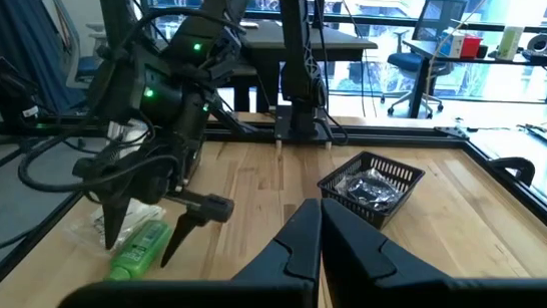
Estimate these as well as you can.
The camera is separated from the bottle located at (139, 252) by 39 centimetres.
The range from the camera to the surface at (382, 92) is 353 centimetres.
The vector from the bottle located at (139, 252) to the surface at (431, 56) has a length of 230 centimetres.
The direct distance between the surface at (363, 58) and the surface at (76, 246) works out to 100 centimetres.
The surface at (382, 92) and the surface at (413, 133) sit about 298 centimetres from each other.
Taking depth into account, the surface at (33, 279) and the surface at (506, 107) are 438 centimetres apart.
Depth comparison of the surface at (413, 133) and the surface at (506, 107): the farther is the surface at (506, 107).
